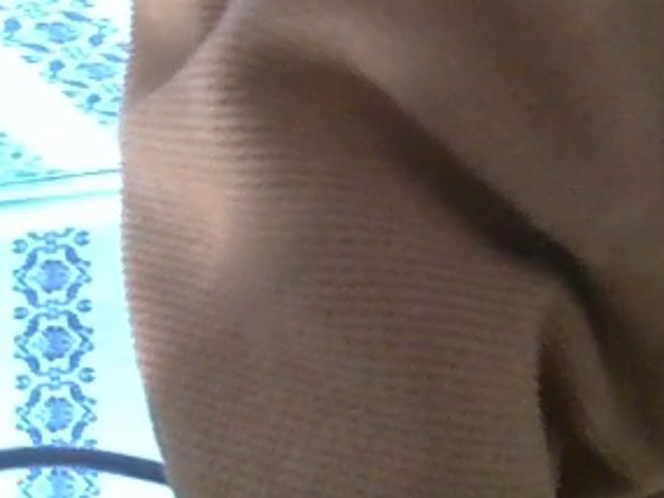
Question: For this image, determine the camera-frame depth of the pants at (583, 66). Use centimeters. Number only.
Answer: 6.5

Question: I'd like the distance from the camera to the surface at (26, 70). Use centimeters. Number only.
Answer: 59.3

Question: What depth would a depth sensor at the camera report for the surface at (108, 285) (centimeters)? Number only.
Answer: 81.1

